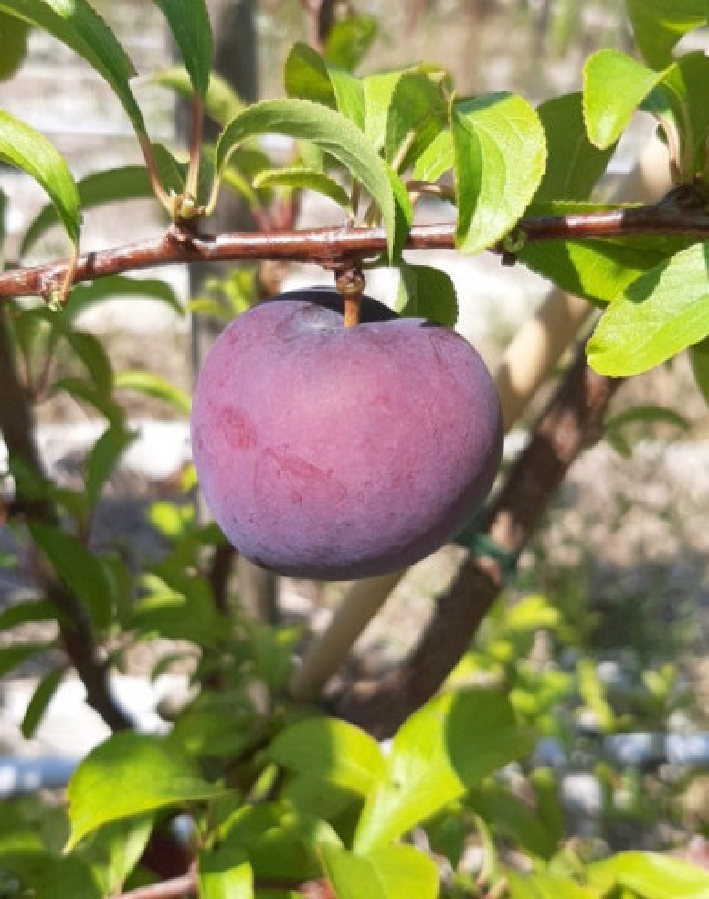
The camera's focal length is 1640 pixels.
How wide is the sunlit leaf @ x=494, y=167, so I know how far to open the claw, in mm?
roughly 16 millimetres
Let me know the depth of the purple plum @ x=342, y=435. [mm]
Depth: 308 millimetres.
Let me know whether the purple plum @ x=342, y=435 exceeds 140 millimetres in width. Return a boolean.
false
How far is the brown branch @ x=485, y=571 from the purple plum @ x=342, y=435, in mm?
Looks like 213 millimetres.
